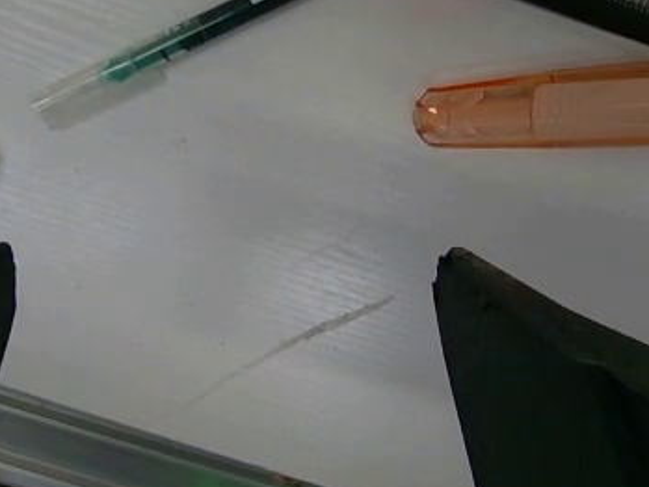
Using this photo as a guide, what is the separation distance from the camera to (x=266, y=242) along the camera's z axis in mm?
263

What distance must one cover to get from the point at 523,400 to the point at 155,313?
0.622 feet

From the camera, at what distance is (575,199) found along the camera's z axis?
0.260 meters

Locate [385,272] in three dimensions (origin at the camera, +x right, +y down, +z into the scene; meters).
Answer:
(0.021, 0.010, 0.269)

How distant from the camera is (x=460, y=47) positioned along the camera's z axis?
0.240 metres

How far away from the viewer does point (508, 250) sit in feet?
0.876

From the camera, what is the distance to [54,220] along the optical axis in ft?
0.847

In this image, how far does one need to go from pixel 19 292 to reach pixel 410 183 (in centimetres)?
15.0

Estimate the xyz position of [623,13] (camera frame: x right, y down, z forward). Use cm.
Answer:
(9.0, -7.0, 22.4)

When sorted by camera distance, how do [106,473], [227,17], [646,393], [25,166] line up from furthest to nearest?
[106,473]
[25,166]
[227,17]
[646,393]

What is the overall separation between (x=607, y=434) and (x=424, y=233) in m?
0.182

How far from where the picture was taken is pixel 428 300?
0.274 metres

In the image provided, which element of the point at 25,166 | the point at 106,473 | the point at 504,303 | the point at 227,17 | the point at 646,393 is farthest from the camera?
the point at 106,473

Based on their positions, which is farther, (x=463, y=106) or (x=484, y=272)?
(x=463, y=106)

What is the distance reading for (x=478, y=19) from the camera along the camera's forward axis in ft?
0.776

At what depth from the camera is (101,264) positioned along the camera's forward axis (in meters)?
0.265

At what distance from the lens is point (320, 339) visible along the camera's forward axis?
27.9 cm

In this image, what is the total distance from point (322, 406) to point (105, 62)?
0.152 metres

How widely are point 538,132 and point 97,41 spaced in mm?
148

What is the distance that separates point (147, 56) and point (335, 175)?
76 mm

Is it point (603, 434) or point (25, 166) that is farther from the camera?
point (25, 166)

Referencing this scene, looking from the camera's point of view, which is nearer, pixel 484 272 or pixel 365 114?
pixel 484 272

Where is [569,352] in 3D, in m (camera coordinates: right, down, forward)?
(0.030, 0.013, 0.095)
